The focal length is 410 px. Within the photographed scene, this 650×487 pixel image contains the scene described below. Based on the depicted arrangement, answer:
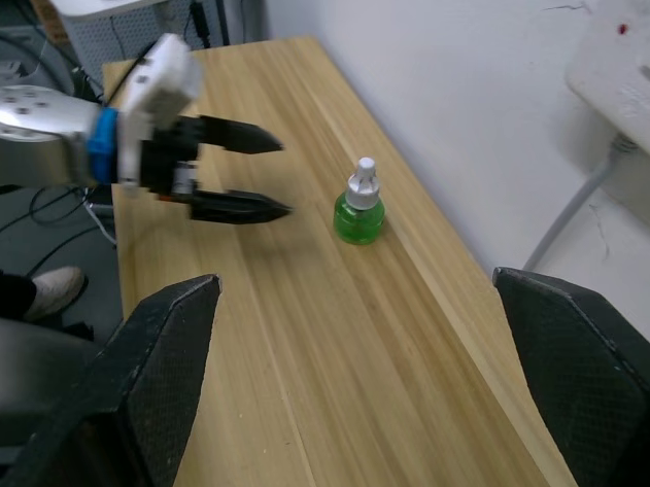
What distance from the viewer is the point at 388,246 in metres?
0.381

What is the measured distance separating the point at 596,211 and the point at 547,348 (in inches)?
8.96

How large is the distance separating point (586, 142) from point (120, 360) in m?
0.297

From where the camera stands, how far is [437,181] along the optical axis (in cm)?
44.4

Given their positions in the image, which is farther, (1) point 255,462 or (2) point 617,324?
(1) point 255,462

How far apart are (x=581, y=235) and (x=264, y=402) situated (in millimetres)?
257

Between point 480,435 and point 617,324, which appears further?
point 480,435

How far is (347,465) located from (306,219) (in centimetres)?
21.6

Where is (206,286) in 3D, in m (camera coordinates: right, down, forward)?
(-0.028, 0.010, 0.096)

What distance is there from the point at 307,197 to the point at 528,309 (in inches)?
13.17

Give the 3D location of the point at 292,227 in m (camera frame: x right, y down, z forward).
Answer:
(-0.031, -0.015, 0.387)

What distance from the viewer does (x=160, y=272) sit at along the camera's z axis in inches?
13.82

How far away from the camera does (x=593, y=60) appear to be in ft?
0.630

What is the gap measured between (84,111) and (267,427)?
0.264 meters

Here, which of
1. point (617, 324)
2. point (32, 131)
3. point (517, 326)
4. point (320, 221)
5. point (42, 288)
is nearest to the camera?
point (617, 324)

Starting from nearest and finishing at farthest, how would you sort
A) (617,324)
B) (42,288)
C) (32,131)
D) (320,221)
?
(617,324) < (32,131) < (320,221) < (42,288)

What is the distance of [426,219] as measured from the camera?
15.85 inches

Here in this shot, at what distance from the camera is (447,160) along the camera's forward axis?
0.421 metres

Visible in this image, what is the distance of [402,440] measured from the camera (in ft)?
0.919

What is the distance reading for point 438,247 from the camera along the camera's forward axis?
0.383m

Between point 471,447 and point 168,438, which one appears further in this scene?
point 471,447

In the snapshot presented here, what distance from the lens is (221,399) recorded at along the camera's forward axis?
29.1 cm

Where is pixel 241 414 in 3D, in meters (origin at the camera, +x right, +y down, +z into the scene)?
(-0.059, 0.122, 0.285)
